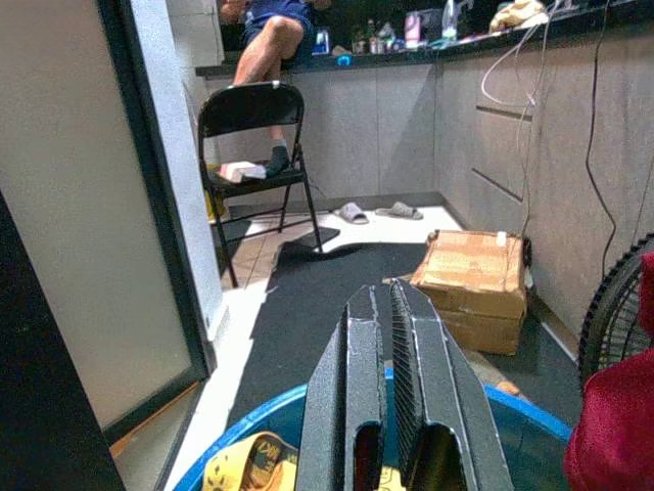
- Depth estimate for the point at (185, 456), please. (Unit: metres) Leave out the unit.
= 0.908
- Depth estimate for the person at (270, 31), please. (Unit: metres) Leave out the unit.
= 1.667
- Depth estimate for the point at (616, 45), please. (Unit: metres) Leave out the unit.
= 0.860
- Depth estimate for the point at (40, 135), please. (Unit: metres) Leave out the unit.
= 0.741
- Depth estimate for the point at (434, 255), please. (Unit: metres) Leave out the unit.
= 1.283
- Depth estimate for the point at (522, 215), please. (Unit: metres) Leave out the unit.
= 1.350
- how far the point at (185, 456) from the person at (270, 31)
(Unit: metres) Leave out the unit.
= 1.525
